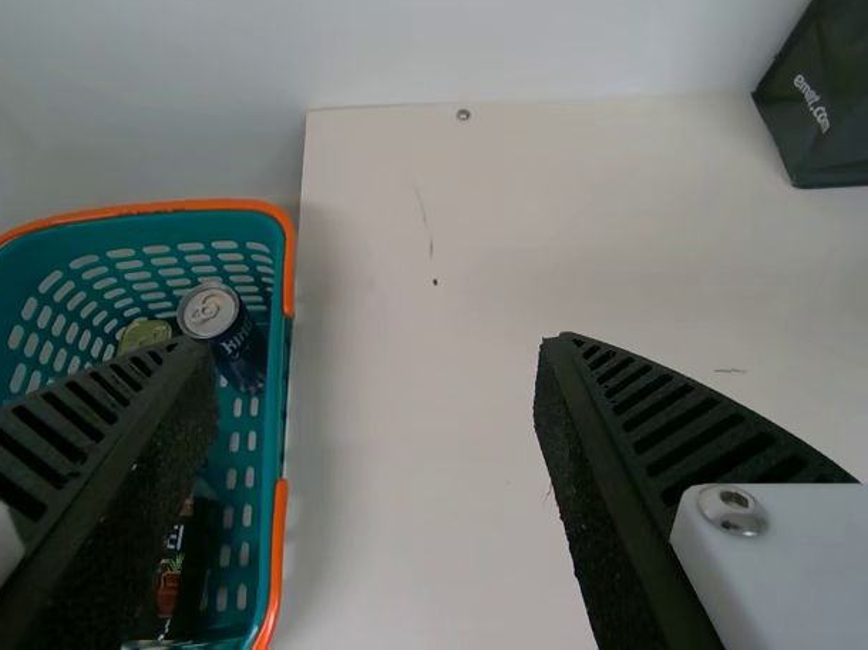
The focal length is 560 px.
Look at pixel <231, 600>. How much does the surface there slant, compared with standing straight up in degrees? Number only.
89
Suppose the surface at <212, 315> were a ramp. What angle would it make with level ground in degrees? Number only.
1
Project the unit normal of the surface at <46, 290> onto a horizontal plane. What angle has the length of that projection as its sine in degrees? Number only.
83
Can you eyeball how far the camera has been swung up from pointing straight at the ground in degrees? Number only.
24
